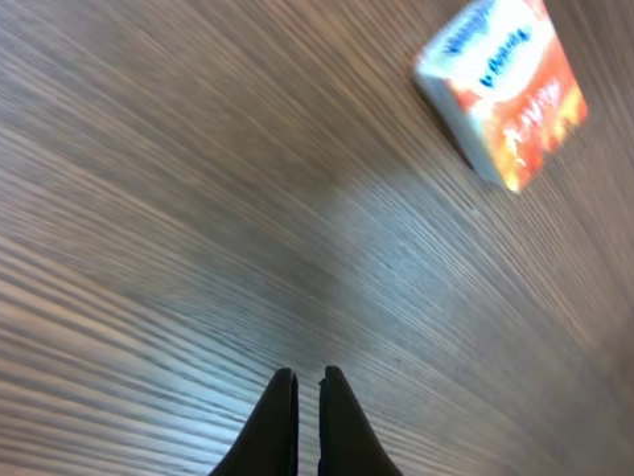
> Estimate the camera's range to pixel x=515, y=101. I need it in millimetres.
around 172 millimetres
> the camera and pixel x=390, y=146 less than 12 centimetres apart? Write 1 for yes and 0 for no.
0
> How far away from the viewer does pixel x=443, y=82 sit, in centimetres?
around 16.6 centimetres
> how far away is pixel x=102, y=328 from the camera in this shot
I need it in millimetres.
around 174 millimetres
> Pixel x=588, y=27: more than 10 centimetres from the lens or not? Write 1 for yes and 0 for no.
1
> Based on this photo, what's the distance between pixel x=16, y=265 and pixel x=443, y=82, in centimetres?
around 17.2 centimetres
